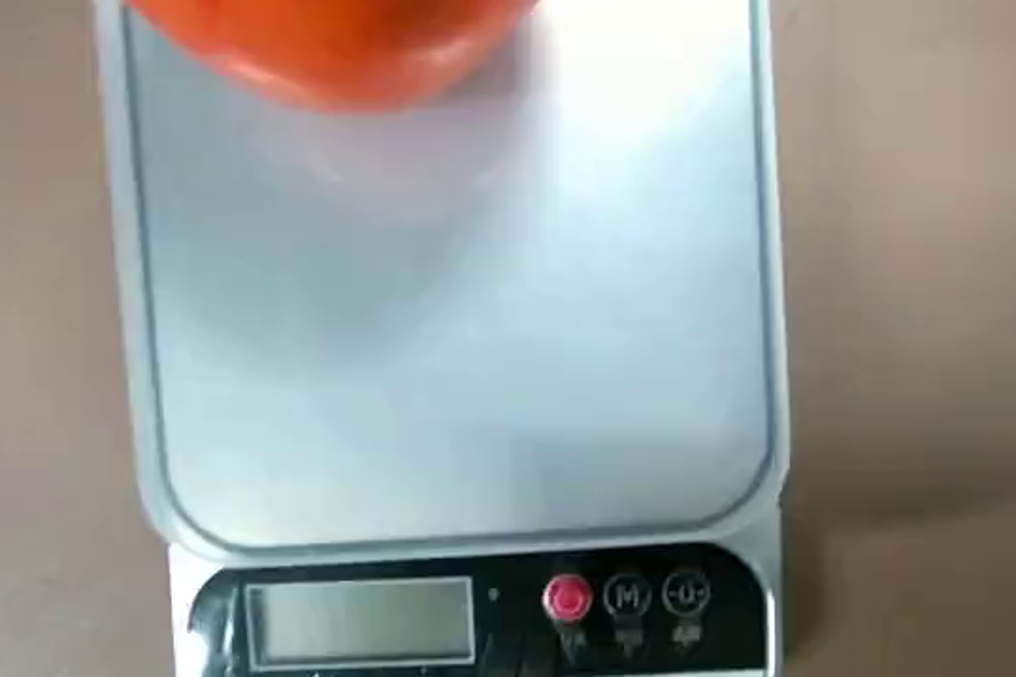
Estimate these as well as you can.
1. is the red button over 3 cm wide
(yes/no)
No
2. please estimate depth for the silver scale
16.5 cm
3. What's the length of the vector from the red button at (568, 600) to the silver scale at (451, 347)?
6.9 cm
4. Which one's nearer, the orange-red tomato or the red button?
The orange-red tomato
